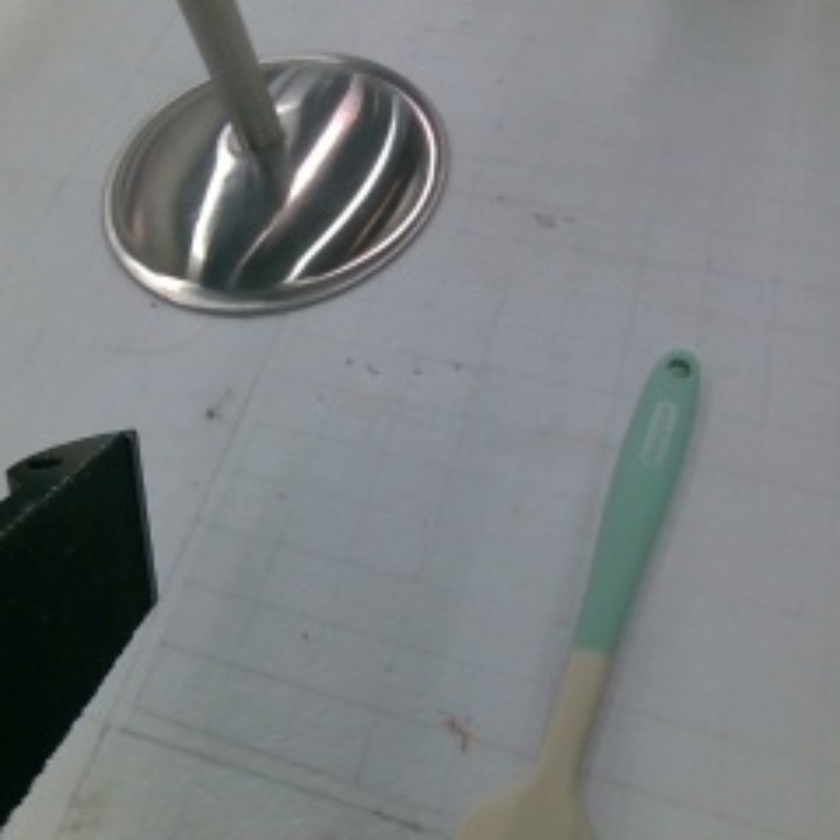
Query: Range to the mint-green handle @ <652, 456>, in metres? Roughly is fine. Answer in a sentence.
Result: Seen from the camera, the mint-green handle @ <652, 456> lies at a depth of 0.25 m.
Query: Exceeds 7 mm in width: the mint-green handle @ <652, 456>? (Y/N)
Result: Y
